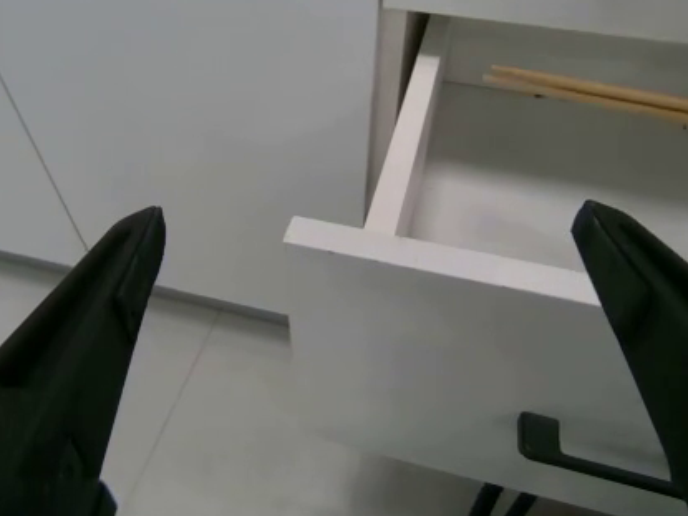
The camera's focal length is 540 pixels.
Input: How far apart, point to point, are the surface at (264, 495) and the surface at (334, 146)? Give it in metres. Answer in JSON.
Output: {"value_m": 0.456}
Input: the depth at the surface at (488, 372)? Give it in metres. Answer in JSON.
Output: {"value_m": 0.281}
Input: How far does the camera sit from the surface at (615, 194)? Give it in metres. Answer in JSON.
Output: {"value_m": 0.517}
Input: Is the surface at (282, 155) less than 1 meter from the camera? Answer in JSON.
Output: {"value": true}
Input: Which is closest to the camera between the surface at (93, 87) and the surface at (264, 495)? Answer in JSON.
Output: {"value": "surface at (93, 87)"}
Input: Could you work out the distance between the surface at (282, 155) and the surface at (615, 194)? Give it in metres. Answer in JSON.
Output: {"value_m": 0.322}
Input: Report the point-to-point distance between the surface at (632, 67) and the surface at (488, 372). Give it in metres. Answer in JSON.
Output: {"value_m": 0.437}
Input: In this image, is the surface at (334, 146) over 1 meter away from the camera? Answer in JSON.
Output: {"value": false}
